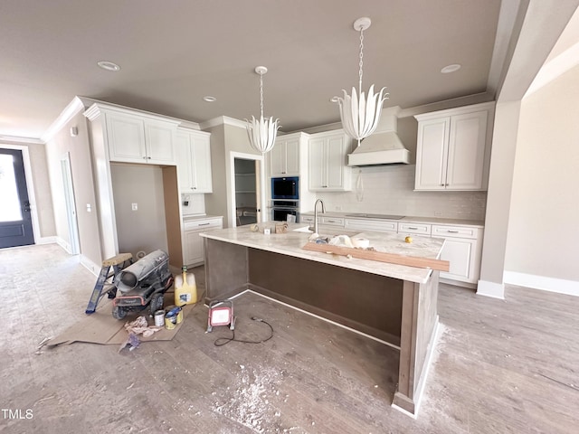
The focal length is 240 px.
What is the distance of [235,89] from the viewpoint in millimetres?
3080

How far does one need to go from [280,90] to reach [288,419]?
3.32 metres

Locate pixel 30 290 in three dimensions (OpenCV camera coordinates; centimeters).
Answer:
(-360, 102, 333)

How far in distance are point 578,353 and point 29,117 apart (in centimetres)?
782

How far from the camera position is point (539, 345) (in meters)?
2.12

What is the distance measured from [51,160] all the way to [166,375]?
6.39 m

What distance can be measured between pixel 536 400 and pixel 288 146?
4521 mm

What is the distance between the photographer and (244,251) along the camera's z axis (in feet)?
10.4

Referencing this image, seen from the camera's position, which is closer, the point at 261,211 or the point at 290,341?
the point at 290,341

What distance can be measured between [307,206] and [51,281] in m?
4.37

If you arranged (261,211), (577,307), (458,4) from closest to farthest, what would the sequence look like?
1. (458,4)
2. (577,307)
3. (261,211)

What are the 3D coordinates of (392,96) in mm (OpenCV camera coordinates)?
(1455, -1712, 3395)

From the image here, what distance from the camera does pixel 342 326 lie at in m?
2.41

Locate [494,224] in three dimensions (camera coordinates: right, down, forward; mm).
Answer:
(2572, 97, 3006)

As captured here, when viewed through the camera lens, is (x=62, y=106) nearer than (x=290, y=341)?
No

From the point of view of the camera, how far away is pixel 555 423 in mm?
1434

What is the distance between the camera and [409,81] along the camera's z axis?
293cm

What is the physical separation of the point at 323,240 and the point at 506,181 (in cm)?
255

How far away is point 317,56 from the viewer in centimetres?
234

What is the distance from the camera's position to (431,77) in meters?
2.81

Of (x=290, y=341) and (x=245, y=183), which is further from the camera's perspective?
(x=245, y=183)

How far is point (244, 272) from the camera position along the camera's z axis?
3211 mm

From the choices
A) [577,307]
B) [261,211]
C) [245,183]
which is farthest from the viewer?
[245,183]
